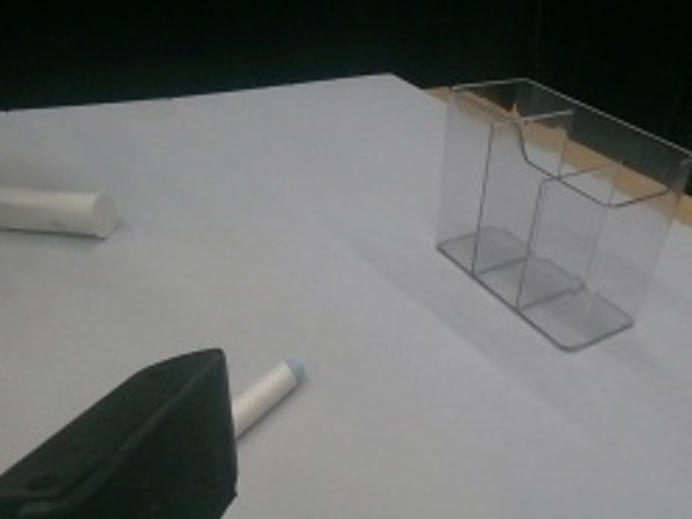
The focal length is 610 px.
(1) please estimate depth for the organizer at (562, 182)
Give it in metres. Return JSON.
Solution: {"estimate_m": 0.288}
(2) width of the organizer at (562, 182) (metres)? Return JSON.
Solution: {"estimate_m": 0.128}
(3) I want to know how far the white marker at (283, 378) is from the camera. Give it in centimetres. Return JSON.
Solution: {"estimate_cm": 27.2}
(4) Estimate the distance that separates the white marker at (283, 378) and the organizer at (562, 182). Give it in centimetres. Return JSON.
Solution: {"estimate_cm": 15.8}
